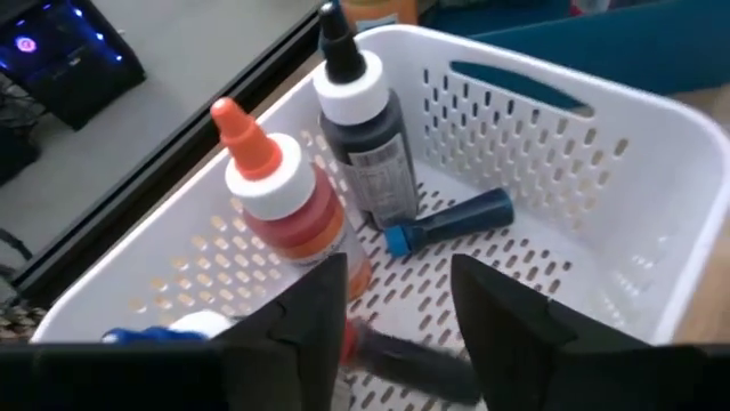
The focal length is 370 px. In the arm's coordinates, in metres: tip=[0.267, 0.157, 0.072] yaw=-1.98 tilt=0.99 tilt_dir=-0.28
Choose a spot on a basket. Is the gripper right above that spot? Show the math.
Basket: at (611, 175)
Going straight down, the gripper lands at: (424, 348)
Error right in the picture ≈ 0.083 m
Error up in the picture ≈ 0.048 m
Picture right, in the arm's axes = (cos(yaw), sin(yaw)) = (cos(-1.98), sin(-1.98)) = (-0.398, -0.917)
Picture up, in the arm's axes = (-sin(yaw), cos(yaw)) = (0.917, -0.398)
Move = error right · picture right + error up · picture up = 0.083 · (-0.398, -0.917) + 0.048 · (0.917, -0.398) = (0.011, -0.095) m
Goal = tip + move = (0.267, 0.157) + (0.011, -0.095) = (0.278, 0.062) m
Distance to move = √(0.011² + (-0.095)²) = 0.096 m
Lined up (within 0.02 m)? 0.096 ≥ 0.02, so no
